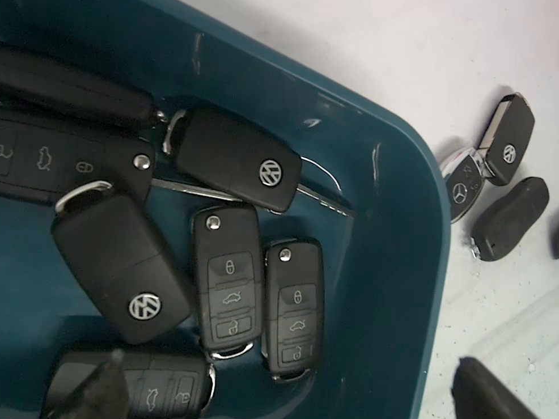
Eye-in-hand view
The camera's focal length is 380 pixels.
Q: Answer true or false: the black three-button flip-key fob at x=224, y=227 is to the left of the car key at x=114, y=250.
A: False.
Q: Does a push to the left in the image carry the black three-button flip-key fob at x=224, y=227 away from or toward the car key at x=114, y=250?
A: Toward.
